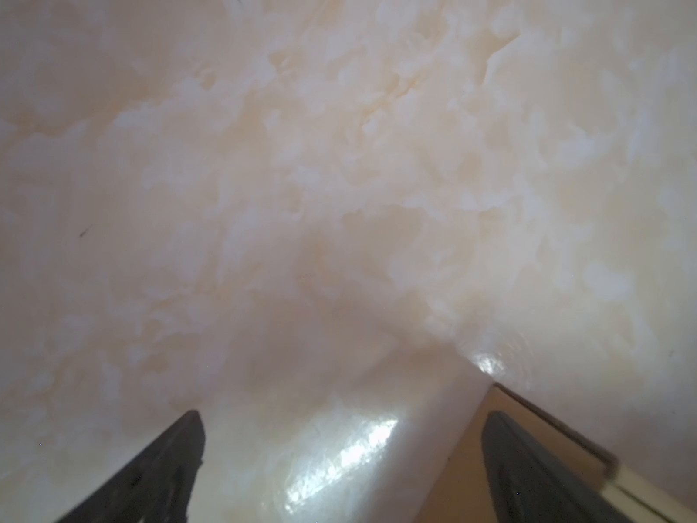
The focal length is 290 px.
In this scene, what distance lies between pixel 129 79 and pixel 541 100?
0.164 m

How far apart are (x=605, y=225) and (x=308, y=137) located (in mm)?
135

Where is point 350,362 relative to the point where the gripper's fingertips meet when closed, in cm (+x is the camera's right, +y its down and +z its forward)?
(0.3, -1.2, 2.5)

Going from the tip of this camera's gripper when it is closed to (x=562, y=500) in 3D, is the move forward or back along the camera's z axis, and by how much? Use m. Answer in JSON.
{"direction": "back", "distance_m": 0.031}

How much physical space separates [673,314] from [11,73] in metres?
0.284

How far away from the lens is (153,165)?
10.7 cm

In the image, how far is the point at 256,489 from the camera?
0.378 feet

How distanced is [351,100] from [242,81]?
4.2 cm

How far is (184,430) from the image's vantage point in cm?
8.3

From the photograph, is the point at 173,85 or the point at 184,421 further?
the point at 173,85

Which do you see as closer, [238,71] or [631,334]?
[238,71]

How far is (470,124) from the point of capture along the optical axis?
12.3cm

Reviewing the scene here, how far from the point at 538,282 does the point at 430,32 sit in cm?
10.8

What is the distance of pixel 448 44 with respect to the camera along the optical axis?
121 mm

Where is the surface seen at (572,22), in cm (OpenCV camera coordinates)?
(9.7, -9.7, 12.8)

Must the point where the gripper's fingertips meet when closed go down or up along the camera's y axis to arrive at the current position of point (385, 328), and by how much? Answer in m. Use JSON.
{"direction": "up", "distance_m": 0.025}

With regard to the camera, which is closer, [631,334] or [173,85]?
[173,85]

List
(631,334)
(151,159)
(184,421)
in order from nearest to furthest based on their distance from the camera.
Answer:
(184,421) < (151,159) < (631,334)

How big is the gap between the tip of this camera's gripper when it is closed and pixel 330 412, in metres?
0.025

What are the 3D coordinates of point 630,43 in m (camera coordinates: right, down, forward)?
(0.125, -0.091, 0.133)

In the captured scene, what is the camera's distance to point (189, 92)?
0.108 m

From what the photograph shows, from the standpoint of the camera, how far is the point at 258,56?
111 millimetres

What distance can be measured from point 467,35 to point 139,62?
0.128 m

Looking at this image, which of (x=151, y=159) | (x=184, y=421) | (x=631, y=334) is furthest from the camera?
(x=631, y=334)

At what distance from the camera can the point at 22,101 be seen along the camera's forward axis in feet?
0.328

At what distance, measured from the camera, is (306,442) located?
11.7 centimetres

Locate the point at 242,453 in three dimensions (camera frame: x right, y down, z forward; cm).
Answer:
(-4.2, 7.1, 11.4)
